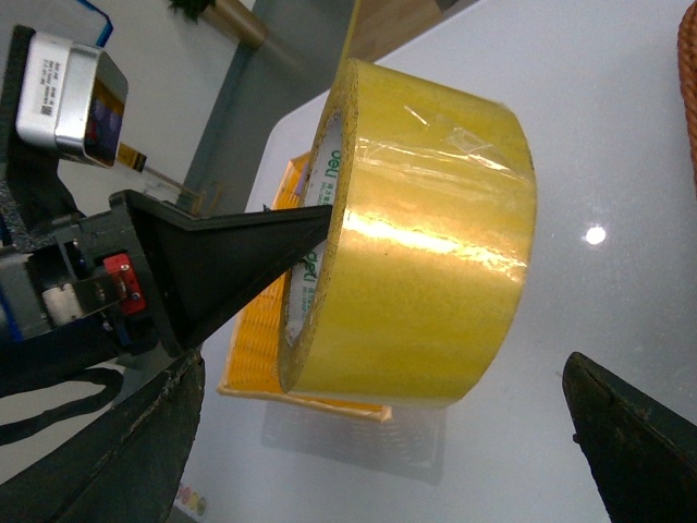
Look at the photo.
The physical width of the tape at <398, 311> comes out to 0.043 meters.
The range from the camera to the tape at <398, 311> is 0.094 meters.
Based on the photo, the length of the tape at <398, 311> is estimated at 0.084 meters.
